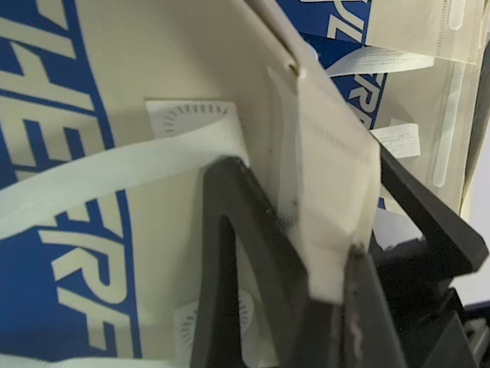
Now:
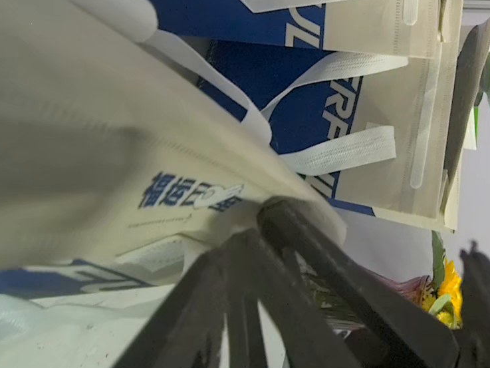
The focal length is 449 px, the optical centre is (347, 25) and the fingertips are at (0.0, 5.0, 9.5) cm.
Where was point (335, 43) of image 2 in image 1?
[377, 39]
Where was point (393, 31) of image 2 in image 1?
[437, 34]
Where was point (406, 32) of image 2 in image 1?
[450, 36]
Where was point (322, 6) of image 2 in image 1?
[368, 3]
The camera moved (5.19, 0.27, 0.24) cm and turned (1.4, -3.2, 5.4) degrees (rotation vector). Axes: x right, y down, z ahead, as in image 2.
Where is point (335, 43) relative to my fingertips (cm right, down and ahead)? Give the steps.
In image 1: (377, 39)
Lens distortion: small
Without the rotation = (377, 39) rotated by (-1.4, 3.2, -5.4) degrees = (404, 46)
Parallax in x = 404 - 335 = 69 px
Pixels from centre = 404 - 347 = 57 px
Depth = (focal length * move right - pixels from centre * move ahead) / parallax = (449 * 5.19 - 57 * 0.24) / 69 = (2330.31 - 13.68) / 69 = 2316.63 / 69 = 33.6 cm
Right of the camera = (x - centre x) * depth / focal length = (335 - 347) * 33.6 / 449 = -0.9 cm
Down from the camera = (y - centre y) * depth / focal length = (43 - 25) * 33.6 / 449 = 1.3 cm
Offset = (right, down, depth) - fingertips = (-0.9, 1.3, 33.6) - (0.0, 5.0, 9.5) = (-0.9, -3.7, 24.1) cm
Between the fingers? no
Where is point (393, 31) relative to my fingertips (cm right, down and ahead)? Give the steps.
In image 1: (437, 34)
Lens distortion: small
Without the rotation = (437, 34) rotated by (-1.4, 3.2, -5.4) degrees = (464, 35)
Parallax in x = 464 - 393 = 71 px
Pixels from centre = 464 - 347 = 117 px
Depth = (focal length * move right - pixels from centre * move ahead) / parallax = (449 * 5.19 - 117 * 0.24) / 71 = (2330.31 - 28.08) / 71 = 2302.23 / 71 = 32.4 cm
Right of the camera = (x - centre x) * depth / focal length = (393 - 347) * 32.4 / 449 = 3.3 cm
Down from the camera = (y - centre y) * depth / focal length = (31 - 25) * 32.4 / 449 = 0.4 cm
Offset = (right, down, depth) - fingertips = (3.3, 0.4, 32.4) - (0.0, 5.0, 9.5) = (3.3, -4.6, 22.9) cm
Between the fingers? no
